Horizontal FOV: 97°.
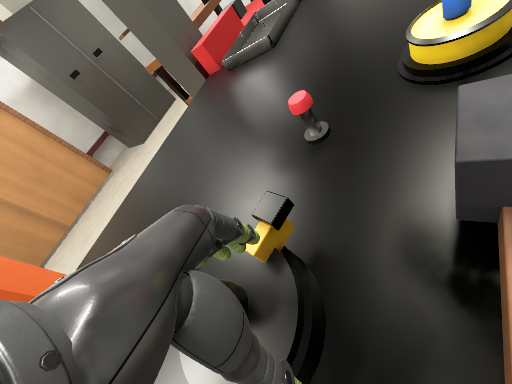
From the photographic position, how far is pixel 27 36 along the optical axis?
3.34 meters

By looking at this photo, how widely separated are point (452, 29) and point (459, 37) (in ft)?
0.08

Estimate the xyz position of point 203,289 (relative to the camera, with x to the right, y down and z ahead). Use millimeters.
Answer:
(-21, 39, 91)

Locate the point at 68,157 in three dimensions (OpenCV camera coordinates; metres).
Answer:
(-3.435, -0.632, 4.177)

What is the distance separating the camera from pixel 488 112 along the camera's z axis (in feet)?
0.53

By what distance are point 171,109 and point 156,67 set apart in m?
2.37

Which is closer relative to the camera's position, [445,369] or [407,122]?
[445,369]

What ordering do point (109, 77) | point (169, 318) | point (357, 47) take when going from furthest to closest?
1. point (109, 77)
2. point (357, 47)
3. point (169, 318)

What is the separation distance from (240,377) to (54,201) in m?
5.32

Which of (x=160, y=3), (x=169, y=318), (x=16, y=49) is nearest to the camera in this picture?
(x=169, y=318)

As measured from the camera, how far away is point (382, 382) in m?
0.19

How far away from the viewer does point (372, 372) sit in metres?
0.20

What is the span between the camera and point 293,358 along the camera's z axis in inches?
7.96

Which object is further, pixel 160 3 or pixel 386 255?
pixel 160 3

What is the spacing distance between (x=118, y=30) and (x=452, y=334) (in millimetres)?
7268

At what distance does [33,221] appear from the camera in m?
3.85

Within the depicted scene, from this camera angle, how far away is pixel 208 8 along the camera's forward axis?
96.69 inches

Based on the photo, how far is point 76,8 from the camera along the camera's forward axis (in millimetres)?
3757

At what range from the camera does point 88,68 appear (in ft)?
12.76

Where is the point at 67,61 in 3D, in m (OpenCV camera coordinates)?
(-3.044, -2.107, 3.682)

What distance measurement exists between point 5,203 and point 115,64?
2.94 metres

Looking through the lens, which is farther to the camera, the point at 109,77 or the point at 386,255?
the point at 109,77

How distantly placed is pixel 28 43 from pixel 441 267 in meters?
5.22
